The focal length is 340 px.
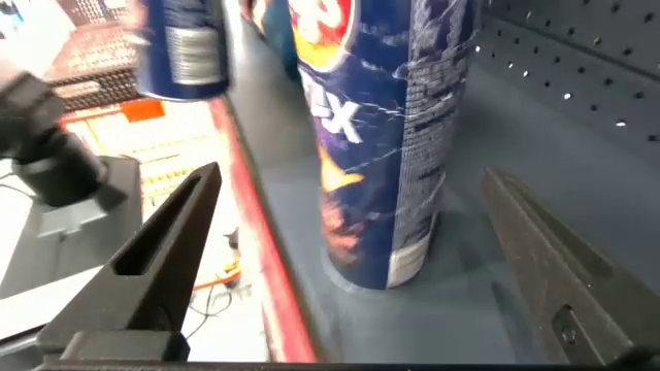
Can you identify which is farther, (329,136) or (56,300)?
(56,300)

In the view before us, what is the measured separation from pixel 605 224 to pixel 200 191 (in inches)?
10.11

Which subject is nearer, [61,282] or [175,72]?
[175,72]

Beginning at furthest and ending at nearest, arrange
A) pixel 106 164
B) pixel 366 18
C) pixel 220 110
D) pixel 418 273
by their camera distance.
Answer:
pixel 106 164 > pixel 220 110 > pixel 418 273 > pixel 366 18

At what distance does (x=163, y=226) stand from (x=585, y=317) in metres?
0.102

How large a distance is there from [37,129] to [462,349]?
48.9cm

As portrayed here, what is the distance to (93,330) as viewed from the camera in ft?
0.203

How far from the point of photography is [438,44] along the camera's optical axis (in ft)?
0.373

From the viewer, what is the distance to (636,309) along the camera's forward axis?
6.7 cm

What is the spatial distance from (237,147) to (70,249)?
0.275 meters

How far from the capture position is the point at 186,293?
90mm

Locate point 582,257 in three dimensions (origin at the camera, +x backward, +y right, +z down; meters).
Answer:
(-0.081, 0.061, 0.017)

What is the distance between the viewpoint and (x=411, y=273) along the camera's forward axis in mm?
203

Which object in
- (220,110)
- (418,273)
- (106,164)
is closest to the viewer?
(418,273)

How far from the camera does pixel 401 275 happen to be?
0.198 meters

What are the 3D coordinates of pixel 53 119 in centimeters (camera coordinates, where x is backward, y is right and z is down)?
(-40.5, -33.4, -7.9)

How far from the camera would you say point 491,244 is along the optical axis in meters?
0.223

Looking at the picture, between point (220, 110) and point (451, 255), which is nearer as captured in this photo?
point (451, 255)

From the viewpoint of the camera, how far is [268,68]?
1.325ft

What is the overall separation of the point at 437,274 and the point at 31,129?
1.524ft

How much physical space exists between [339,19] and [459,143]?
0.713ft

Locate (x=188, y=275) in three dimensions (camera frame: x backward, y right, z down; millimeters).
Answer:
(-92, -39, 25)

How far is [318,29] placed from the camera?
0.384 ft
